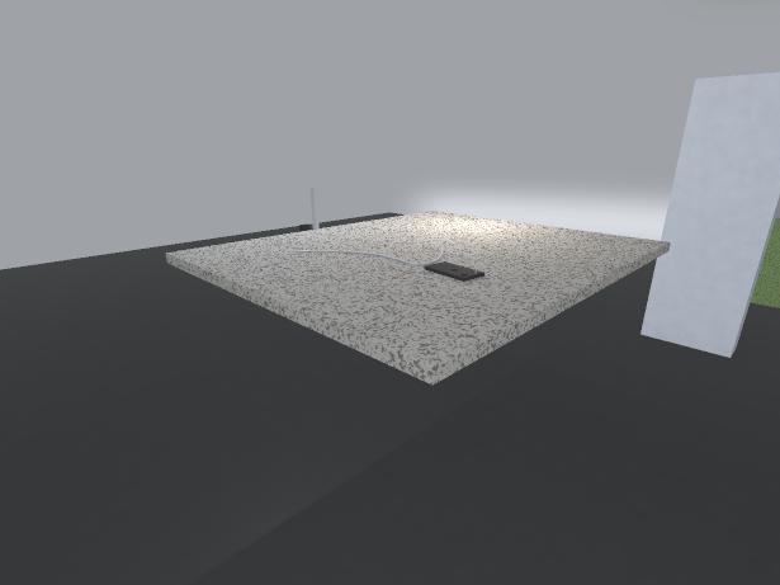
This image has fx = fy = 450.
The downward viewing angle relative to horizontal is 18 degrees.
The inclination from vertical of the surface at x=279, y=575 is 90 degrees.
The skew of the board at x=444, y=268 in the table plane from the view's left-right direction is 52 degrees.
